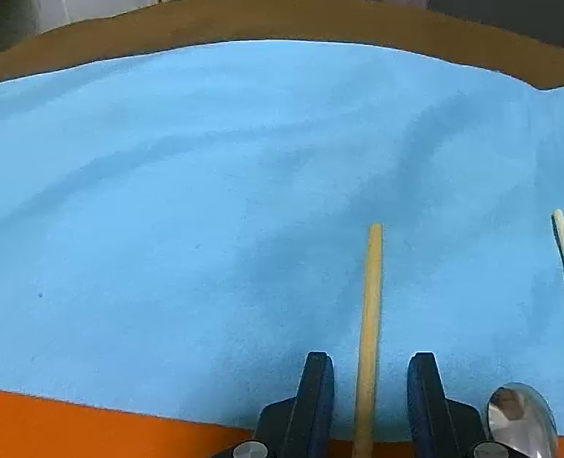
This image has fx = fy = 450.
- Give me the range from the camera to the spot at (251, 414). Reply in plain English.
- About 112 millimetres.
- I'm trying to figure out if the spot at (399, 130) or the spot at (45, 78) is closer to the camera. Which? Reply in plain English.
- The spot at (399, 130) is closest.
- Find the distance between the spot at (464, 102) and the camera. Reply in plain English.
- Roughly 161 millimetres.
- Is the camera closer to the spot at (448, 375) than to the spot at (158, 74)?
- yep
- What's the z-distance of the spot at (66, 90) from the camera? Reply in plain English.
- Roughly 174 millimetres from the viewpoint.
